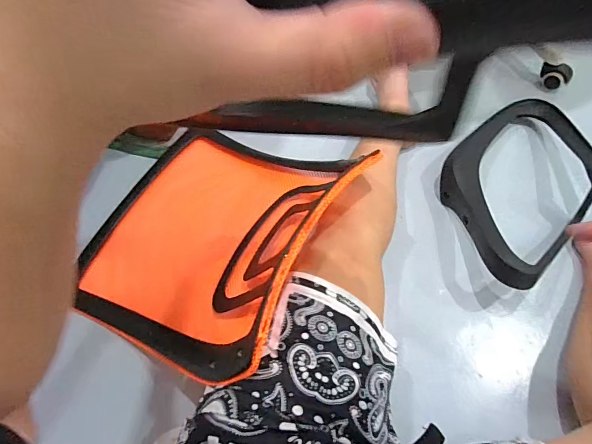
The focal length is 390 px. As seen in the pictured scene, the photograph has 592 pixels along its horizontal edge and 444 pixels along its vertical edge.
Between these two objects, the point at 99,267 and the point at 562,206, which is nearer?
the point at 99,267

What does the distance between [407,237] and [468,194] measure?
0.13 meters

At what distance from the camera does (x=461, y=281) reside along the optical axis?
675 mm

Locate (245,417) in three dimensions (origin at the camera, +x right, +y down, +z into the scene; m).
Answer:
(-0.052, 0.203, 0.408)

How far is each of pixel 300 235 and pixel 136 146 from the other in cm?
47.6

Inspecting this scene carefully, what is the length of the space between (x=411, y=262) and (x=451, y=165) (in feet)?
0.63

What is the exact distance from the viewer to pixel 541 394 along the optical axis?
582 millimetres

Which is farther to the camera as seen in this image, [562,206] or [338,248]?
[562,206]

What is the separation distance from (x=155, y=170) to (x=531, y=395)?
0.74 metres

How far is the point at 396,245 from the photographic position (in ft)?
2.31

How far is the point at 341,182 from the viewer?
1.700 feet

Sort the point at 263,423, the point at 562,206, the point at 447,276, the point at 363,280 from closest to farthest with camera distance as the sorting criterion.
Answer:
the point at 263,423 < the point at 363,280 < the point at 447,276 < the point at 562,206

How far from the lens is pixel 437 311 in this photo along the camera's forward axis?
0.66 meters

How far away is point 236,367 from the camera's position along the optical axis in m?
0.44

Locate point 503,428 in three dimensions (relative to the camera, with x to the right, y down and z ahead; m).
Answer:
(0.297, 0.296, 0.554)

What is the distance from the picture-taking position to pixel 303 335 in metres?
0.46

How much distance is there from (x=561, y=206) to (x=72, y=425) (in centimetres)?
90.0

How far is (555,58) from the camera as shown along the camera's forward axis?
33.24 inches

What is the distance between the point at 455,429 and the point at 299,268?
1.073 ft

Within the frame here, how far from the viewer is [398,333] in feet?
2.07

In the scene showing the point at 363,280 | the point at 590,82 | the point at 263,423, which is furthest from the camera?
the point at 590,82

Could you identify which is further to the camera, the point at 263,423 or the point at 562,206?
the point at 562,206

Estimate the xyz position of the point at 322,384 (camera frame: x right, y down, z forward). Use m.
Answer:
(0.029, 0.180, 0.432)
